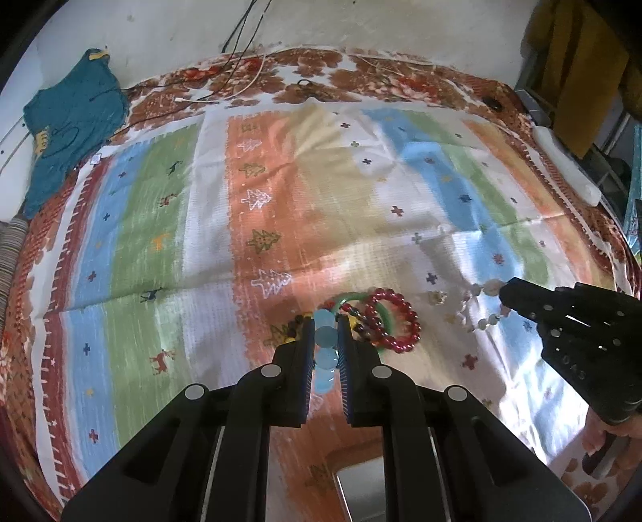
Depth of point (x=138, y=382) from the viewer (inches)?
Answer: roughly 7.5 in
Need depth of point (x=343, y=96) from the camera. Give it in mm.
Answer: roughly 543 mm
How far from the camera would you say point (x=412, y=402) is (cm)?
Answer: roughly 6.1 cm
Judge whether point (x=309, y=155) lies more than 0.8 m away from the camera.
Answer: no
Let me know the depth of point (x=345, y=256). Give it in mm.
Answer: roughly 289 mm
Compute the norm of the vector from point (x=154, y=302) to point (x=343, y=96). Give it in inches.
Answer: roughly 24.8 in
